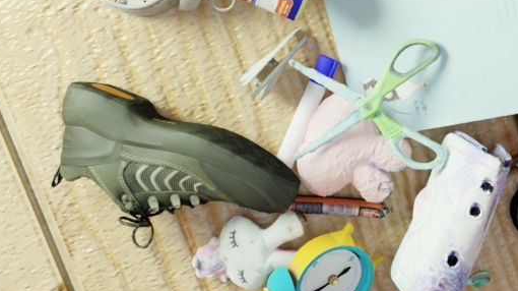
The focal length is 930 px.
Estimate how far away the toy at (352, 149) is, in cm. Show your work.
Opposite edges: (296, 165), (405, 165)
Actual size ≈ 10.6 cm
Size in the image = 405 − 296 = 109 px
Depth = focal length × actual size / size in the image = 930 × 10.6 / 109 = 90.4 cm
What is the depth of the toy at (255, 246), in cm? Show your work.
Opposite edges: (196, 275), (302, 217)
Actual size ≈ 12.0 cm
Size in the image = √((302 − 196)² + (275 − 217)²) = 121 px
Depth = focal length × actual size / size in the image = 930 × 12.0 / 121 = 92.2 cm
